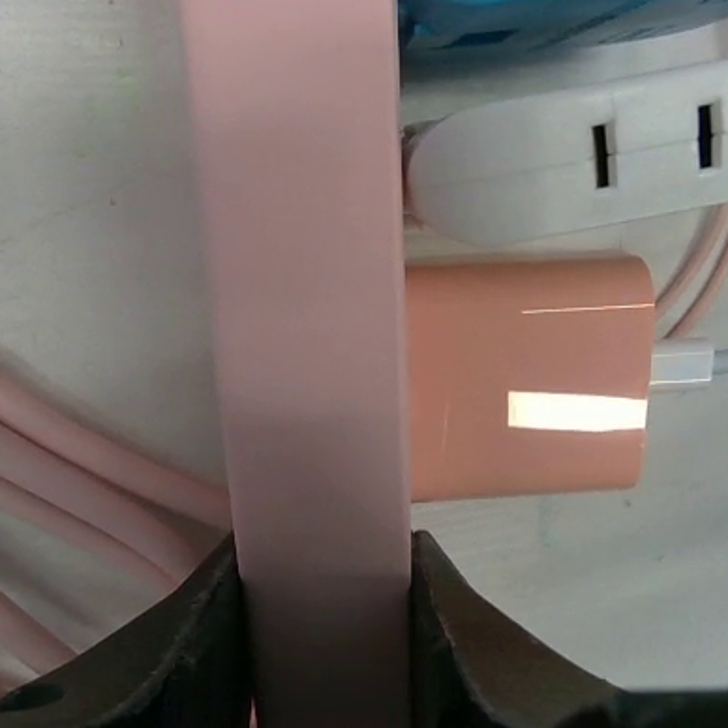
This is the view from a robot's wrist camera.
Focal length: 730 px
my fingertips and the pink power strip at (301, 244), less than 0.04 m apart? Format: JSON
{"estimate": false}
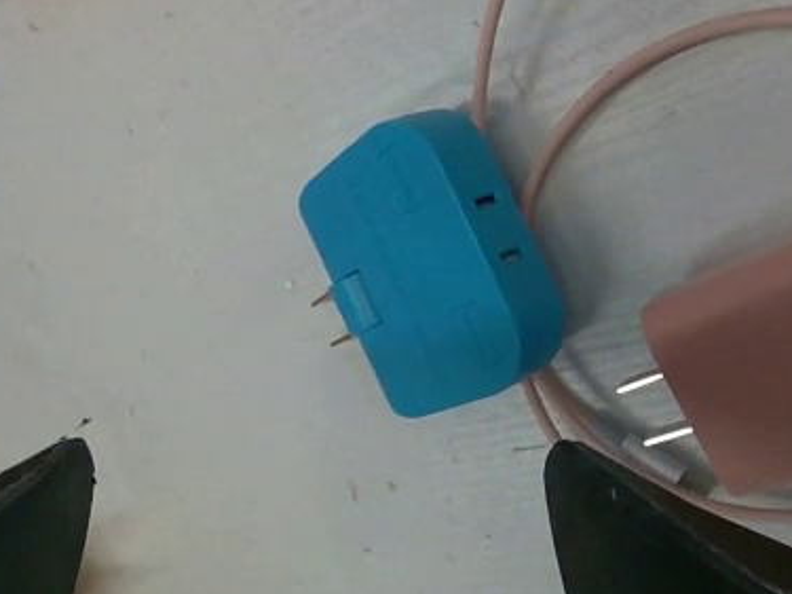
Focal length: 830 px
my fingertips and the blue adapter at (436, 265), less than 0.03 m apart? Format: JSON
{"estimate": false}
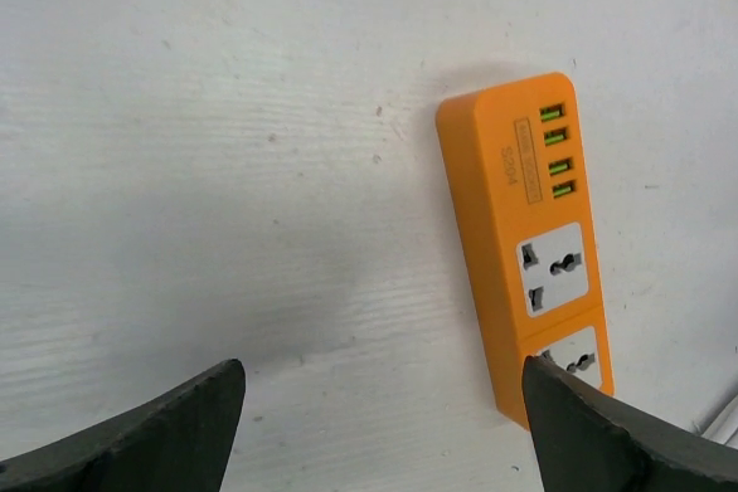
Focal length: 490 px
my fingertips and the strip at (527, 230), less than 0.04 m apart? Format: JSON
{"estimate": false}
